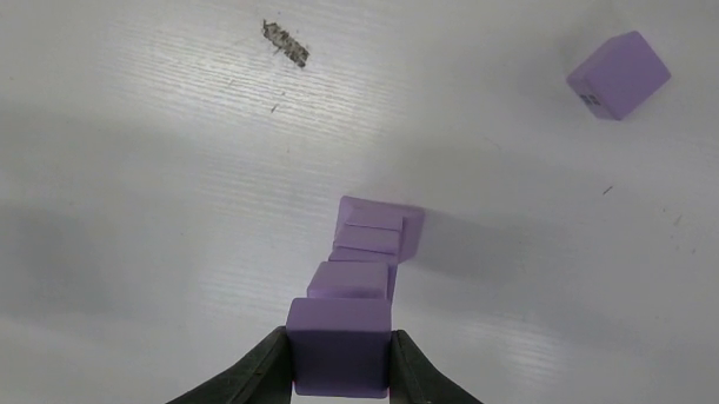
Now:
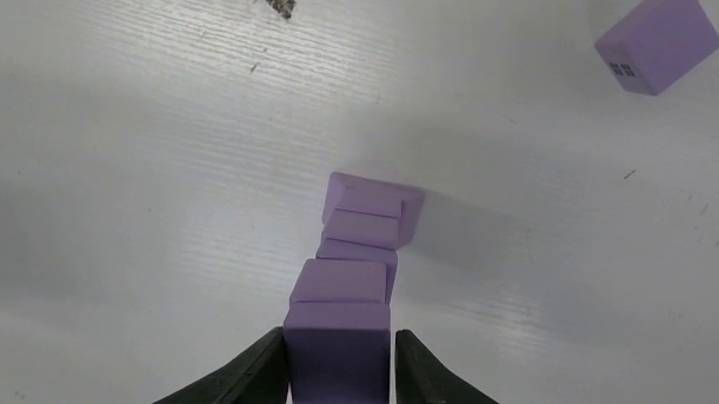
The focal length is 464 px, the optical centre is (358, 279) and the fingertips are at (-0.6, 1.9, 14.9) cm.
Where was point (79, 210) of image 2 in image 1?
[119, 236]
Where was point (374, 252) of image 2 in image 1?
[378, 256]
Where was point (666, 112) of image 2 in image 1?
[633, 133]
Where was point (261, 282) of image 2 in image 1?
[280, 297]
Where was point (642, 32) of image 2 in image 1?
[603, 69]
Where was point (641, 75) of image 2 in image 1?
[606, 104]
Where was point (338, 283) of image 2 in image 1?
[348, 279]
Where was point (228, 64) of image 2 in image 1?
[252, 106]
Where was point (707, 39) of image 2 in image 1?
[659, 73]
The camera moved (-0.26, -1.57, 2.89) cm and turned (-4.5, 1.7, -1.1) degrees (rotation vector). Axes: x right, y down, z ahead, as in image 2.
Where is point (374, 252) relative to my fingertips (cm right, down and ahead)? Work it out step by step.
Same point in image 1: (378, 256)
Lens distortion: small
Corrected for the turn = (378, 256) rotated by (4.5, -1.7, 1.1) degrees = (365, 220)
Disparity in y = 220 − 252 = -32 px
Pixels from centre = 220 − 279 = -59 px
Depth = (focal length × move down − pixels from centre × move ahead) / disparity = (464 × (-1.57) − (-59) × 2.89) / (-32) = (-728.48 − (-170.51)) / (-32) = -557.97 / (-32) = 17.4 cm
Right of the camera = (x − centre x) × depth / focal length = (374 − 358) × 17.4 / 464 = 0.6 cm
Down from the camera = (y − centre y) × depth / focal length = (252 − 279) × 17.4 / 464 = -1.0 cm
Offset = (right, down, depth) − fingertips = (0.6, -1.0, 17.4) − (-0.6, 1.9, 14.9) = (1.2, -2.9, 2.5) cm
Would closing now pinch that exact spot? no
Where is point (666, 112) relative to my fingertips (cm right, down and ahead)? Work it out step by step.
Same point in image 1: (633, 133)
Lens distortion: small
Corrected for the turn = (633, 133) rotated by (4.5, -1.7, 1.1) degrees = (625, 100)
Disparity in x = 625 − 666 = -41 px
Pixels from centre = 625 − 358 = 267 px
Depth = (focal length × move right − pixels from centre × move ahead) / disparity = (464 × (-0.26) − 267 × 2.89) / (-41) = (-120.64 − 771.63) / (-41) = -892.27 / (-41) = 21.8 cm
Right of the camera ≈ 14.7 cm
Down from the camera ≈ -8.0 cm
Offset = (right, down, depth) − fingertips = (14.7, -8.0, 21.8) − (-0.6, 1.9, 14.9) = (15.3, -9.9, 6.9) cm
Would closing now pinch that exact spot? no
